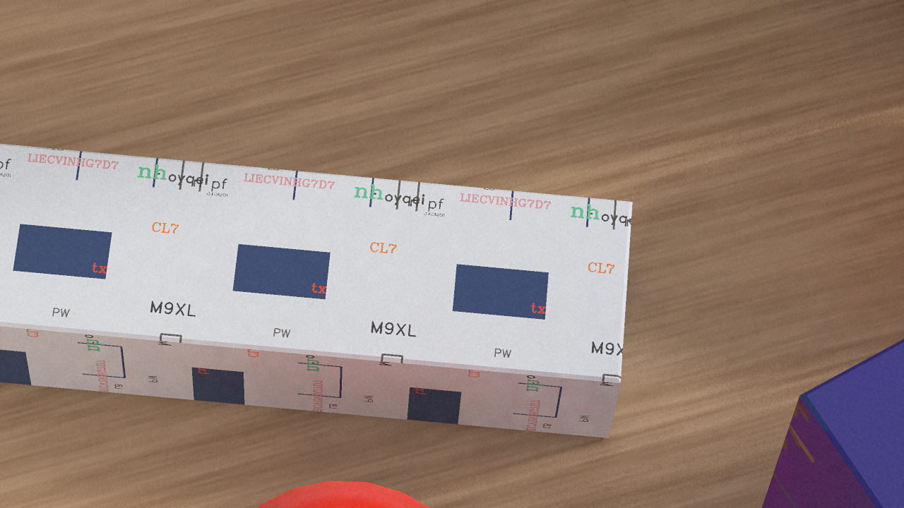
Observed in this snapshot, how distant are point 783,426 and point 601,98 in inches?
3.84

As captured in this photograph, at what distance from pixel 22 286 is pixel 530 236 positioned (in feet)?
0.387

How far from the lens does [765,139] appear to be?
85.1cm

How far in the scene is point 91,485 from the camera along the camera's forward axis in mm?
804

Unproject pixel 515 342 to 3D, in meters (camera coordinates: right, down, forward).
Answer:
(0.015, 0.020, 0.786)

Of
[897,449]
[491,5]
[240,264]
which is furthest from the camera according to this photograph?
[491,5]

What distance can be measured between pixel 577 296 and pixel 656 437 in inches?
1.79

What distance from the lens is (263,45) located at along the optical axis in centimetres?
85.7

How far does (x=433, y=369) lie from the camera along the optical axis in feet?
2.577

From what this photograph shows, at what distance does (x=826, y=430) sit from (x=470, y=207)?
224 millimetres

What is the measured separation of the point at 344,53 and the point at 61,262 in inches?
4.15

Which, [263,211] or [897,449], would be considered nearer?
[897,449]

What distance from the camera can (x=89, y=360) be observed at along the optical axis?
0.797 m

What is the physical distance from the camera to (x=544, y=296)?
79.2cm

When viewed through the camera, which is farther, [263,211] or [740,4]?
[740,4]

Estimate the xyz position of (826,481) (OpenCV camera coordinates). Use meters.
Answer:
(0.066, 0.040, 0.600)

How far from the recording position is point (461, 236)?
2.616 feet

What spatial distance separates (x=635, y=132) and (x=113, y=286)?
144mm

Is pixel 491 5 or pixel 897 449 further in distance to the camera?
pixel 491 5

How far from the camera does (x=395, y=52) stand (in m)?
0.857

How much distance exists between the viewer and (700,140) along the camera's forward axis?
0.850 metres

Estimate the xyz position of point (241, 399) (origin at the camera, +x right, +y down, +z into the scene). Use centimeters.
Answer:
(-5.0, 3.5, 81.1)

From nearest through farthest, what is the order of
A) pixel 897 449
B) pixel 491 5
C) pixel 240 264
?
pixel 897 449 → pixel 240 264 → pixel 491 5
